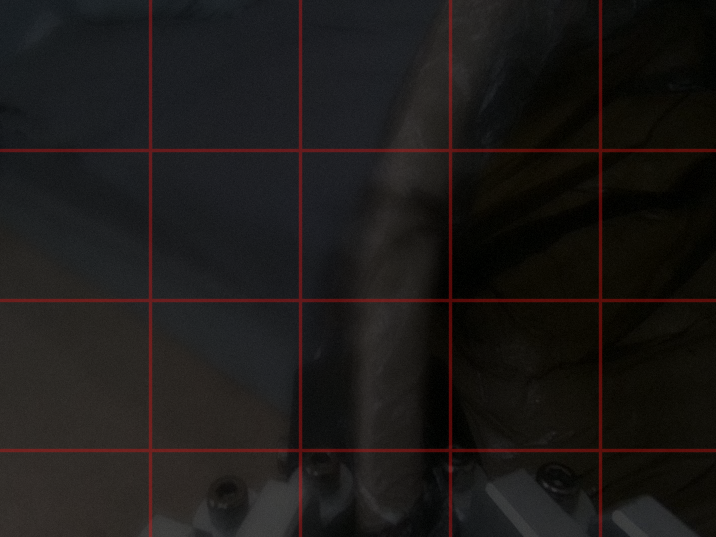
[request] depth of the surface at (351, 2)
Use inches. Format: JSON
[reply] {"answer_in": 32.1}
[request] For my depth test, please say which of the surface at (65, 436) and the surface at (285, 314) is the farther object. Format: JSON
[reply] {"answer": "surface at (65, 436)"}
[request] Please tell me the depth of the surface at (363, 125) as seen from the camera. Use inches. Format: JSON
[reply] {"answer_in": 20.7}
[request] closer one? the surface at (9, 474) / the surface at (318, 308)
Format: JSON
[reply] {"answer": "surface at (318, 308)"}
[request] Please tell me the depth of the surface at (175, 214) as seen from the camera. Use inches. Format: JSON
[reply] {"answer_in": 21.0}
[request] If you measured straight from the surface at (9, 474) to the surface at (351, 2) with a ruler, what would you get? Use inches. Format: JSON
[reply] {"answer_in": 29.8}
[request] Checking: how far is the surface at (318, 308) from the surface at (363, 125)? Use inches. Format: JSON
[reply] {"answer_in": 6.5}
